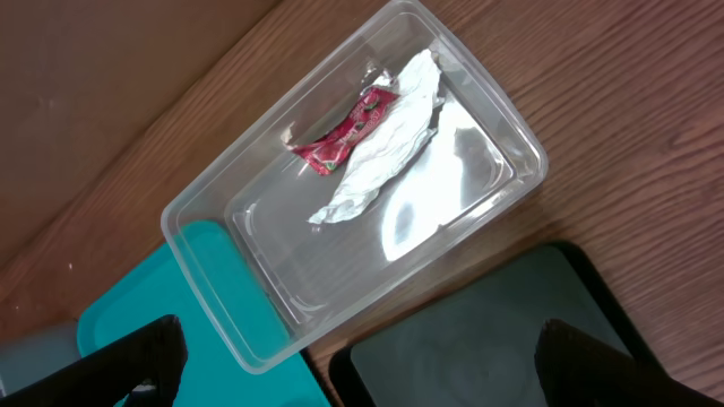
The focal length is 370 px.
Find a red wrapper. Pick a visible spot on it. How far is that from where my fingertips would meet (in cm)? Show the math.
Where the fingertips would meet: pixel (357, 336), depth ≈ 9.5 cm
Red wrapper: pixel (325, 153), depth ≈ 39.2 cm
Ahead = object depth − fingertip depth = 39.2 − 9.5 = 29.7 cm
Right of the fingertips ≈ -3.5 cm
Down from the fingertips ≈ -8.7 cm
Distance = √(ahead² + right² + down²) = √(29.7² + (-3.5)² + (-8.7)²) = 31.1 cm
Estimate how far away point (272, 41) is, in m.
0.448
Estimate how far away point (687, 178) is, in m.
0.323
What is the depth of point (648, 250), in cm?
33.1
